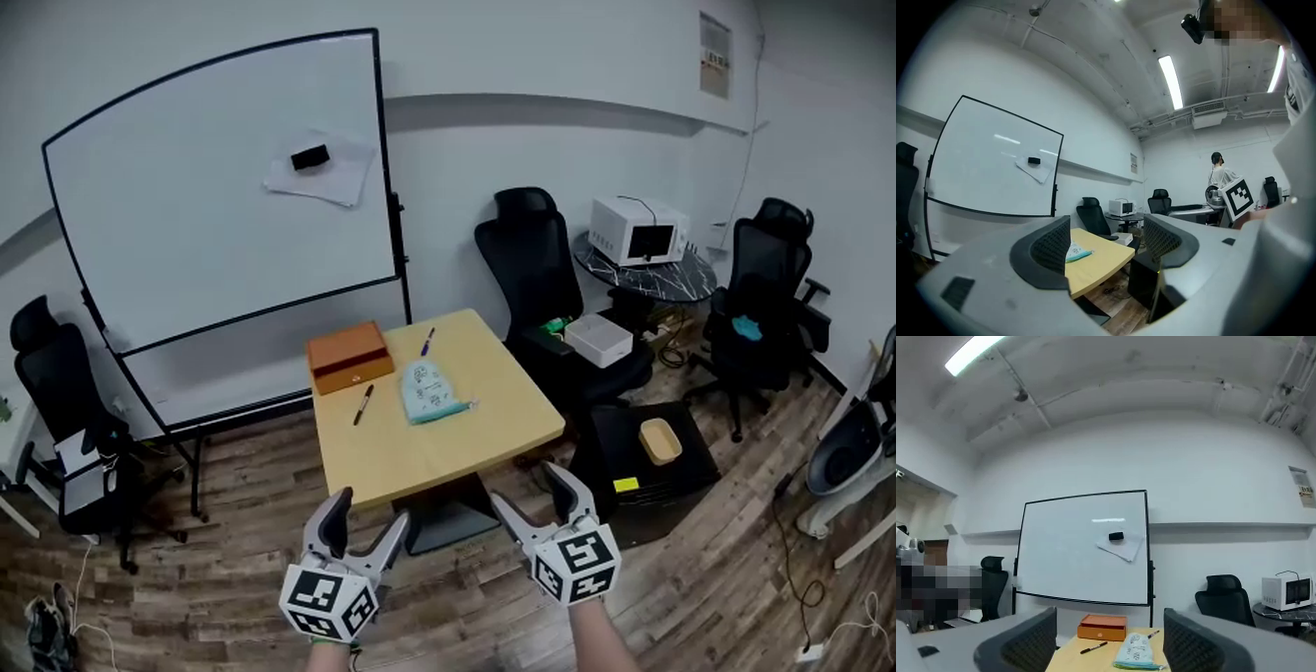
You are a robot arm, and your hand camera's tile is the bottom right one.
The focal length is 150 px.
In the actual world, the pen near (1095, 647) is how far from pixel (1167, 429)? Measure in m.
Roughly 2.064 m.
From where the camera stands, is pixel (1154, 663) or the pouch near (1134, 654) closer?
Pixel (1154, 663).
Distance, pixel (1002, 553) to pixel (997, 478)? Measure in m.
Roughly 1.162 m.
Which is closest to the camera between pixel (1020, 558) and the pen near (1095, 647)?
The pen near (1095, 647).
